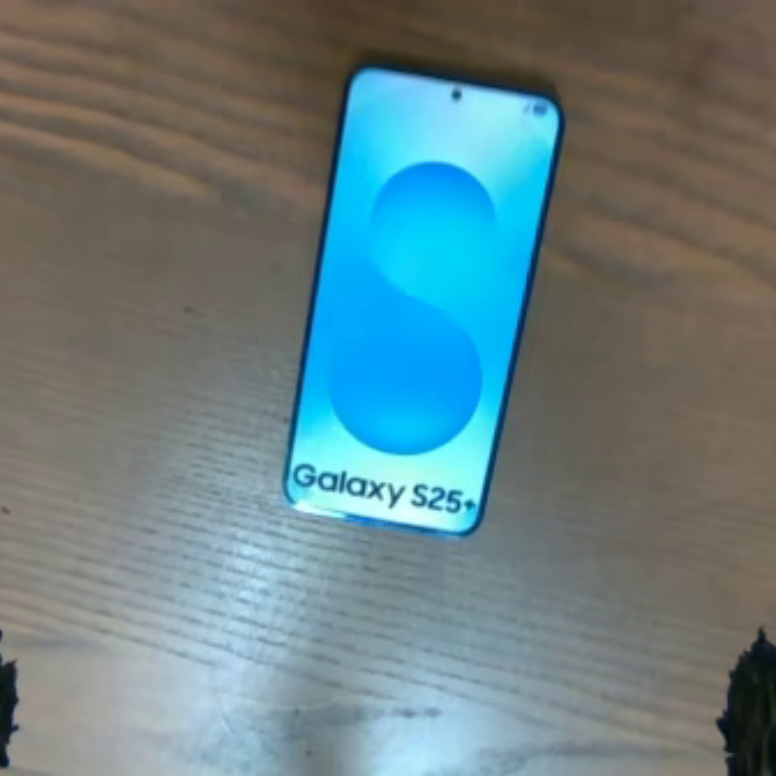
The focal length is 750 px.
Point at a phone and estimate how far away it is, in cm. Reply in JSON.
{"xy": [449, 139], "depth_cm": 25.3}
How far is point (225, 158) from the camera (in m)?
0.26
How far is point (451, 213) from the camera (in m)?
0.26
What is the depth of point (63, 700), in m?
0.31
